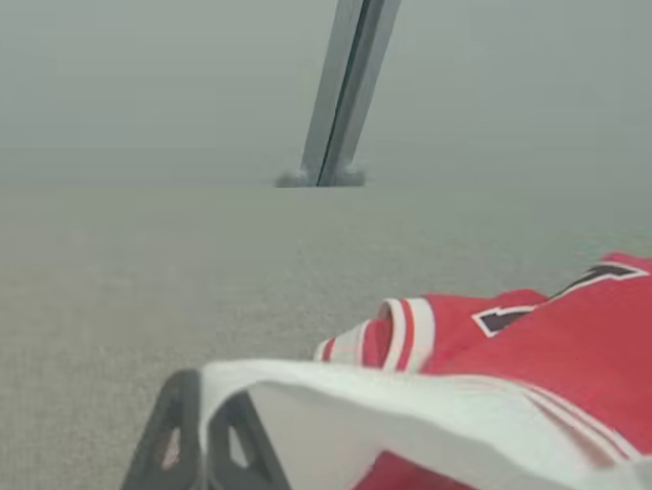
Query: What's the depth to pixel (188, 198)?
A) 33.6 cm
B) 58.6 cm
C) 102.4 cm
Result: A
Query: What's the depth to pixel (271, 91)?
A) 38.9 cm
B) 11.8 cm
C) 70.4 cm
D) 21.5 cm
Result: C
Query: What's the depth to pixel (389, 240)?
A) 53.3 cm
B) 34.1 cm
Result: B
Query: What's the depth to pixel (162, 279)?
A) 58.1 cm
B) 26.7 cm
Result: B
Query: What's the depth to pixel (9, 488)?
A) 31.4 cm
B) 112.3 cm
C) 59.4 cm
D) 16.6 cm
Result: D
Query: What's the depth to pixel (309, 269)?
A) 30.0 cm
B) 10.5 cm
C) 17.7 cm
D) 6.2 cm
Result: A
